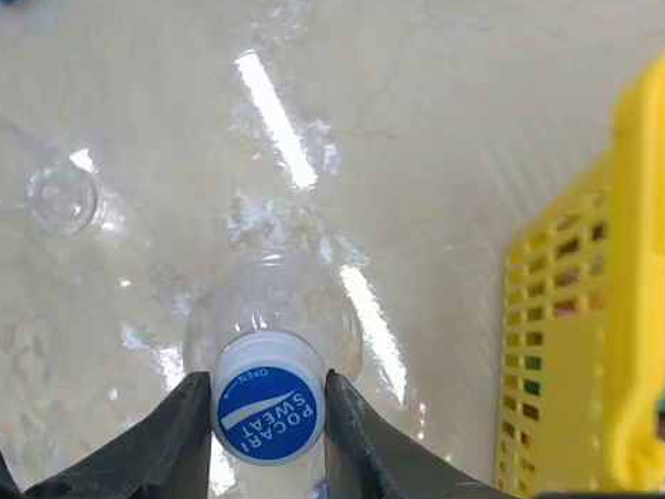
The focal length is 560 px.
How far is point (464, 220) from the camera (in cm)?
42.4
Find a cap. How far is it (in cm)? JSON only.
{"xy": [267, 373], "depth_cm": 13.3}
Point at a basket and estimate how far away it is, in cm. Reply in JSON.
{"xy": [589, 284], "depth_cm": 24.9}
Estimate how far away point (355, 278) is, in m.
0.431
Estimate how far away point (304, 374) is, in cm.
13.4
